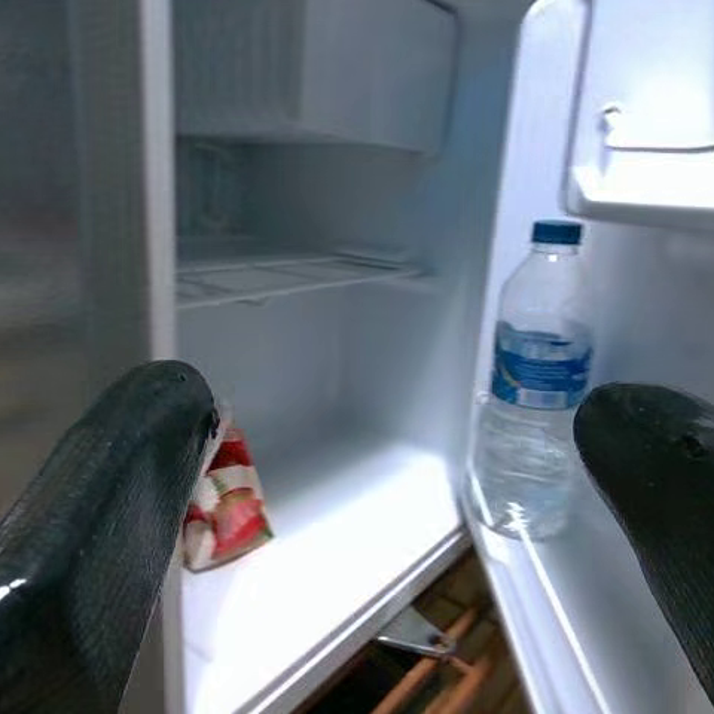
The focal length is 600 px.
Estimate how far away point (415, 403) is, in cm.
57.7
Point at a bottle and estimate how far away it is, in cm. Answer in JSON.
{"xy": [524, 454], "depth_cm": 37.8}
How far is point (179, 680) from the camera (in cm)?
26.8
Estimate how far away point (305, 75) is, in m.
0.386
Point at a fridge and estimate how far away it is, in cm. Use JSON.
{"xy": [137, 216], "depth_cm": 19.6}
